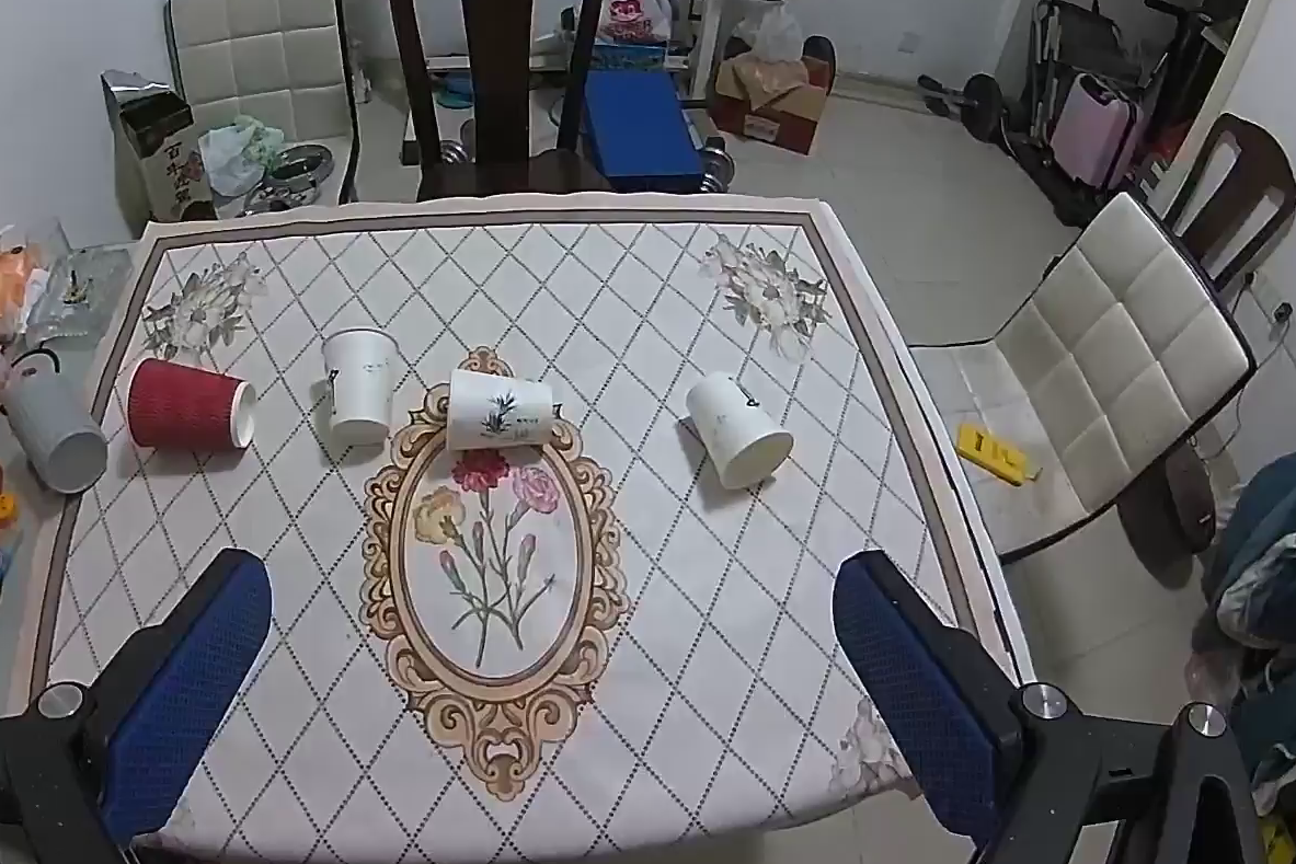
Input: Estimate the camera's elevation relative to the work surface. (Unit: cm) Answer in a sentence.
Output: The camera is at 51.5cm.
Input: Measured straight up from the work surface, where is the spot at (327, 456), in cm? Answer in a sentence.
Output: Its height is 0.0cm.
